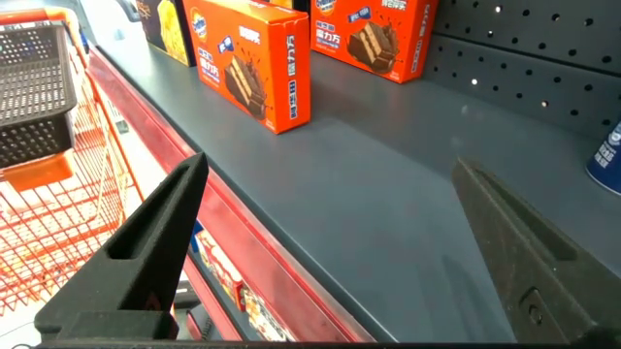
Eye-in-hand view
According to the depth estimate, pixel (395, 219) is 24 cm from the camera.
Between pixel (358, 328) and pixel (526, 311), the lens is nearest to pixel (526, 311).
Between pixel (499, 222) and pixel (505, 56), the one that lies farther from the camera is pixel (505, 56).
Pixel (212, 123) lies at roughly 34 cm from the camera.
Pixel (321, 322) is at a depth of 21 cm.
